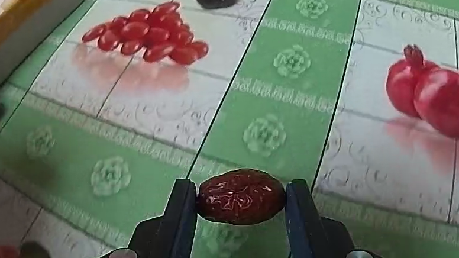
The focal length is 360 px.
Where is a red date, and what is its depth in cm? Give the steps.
Pixel: (241, 204)
Edges: (241, 168), (241, 226)
Apparent span = 226 − 168 = 58 px
Actual span ≈ 2.0 cm
Distance = focal length × actual span / apparent span = 360 × 2.0 / 58 = 12.4 cm
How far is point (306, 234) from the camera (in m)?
0.09
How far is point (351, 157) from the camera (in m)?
0.17
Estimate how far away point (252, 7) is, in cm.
23.3
